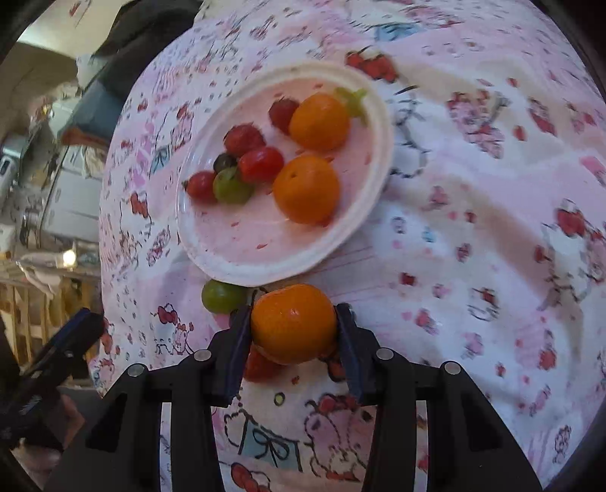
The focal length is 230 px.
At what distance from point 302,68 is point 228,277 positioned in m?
0.19

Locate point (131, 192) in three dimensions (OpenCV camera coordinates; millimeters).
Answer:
(-242, -89, 279)

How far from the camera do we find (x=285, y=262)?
141 millimetres

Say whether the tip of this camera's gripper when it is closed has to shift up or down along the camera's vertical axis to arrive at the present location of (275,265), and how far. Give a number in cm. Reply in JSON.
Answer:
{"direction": "up", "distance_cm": 2.8}

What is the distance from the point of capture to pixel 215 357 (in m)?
0.08

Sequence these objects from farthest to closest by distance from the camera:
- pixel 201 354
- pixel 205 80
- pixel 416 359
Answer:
pixel 205 80 → pixel 416 359 → pixel 201 354

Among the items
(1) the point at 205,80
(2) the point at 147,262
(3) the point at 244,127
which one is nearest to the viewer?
(3) the point at 244,127

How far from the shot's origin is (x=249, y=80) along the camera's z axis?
20.6 cm

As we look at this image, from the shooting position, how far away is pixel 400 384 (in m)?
0.06

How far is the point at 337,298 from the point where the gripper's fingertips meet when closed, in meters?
0.03

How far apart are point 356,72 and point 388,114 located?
0.05m

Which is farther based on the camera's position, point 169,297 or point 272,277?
point 169,297

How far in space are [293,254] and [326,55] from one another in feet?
0.59

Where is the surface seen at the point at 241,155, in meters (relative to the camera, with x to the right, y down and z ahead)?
(-0.043, -0.080, 0.179)

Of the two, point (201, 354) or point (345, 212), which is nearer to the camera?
point (201, 354)

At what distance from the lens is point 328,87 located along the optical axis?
15.7 centimetres

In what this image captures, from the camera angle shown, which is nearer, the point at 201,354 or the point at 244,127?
the point at 201,354

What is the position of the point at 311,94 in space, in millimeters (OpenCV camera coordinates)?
(15, -137, 169)

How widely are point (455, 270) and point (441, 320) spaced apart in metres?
0.03

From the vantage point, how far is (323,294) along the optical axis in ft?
0.36

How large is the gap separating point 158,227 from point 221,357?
0.24 metres

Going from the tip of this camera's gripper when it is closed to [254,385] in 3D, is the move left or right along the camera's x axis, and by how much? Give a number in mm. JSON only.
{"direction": "left", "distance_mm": 27}

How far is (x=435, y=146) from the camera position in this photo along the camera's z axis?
0.373ft

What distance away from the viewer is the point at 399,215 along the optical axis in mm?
123

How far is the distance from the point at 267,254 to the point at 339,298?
6.0 centimetres

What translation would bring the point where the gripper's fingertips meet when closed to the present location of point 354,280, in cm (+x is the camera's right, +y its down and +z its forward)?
(3.5, -1.9, 0.5)

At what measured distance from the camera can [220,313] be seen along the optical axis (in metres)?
0.17
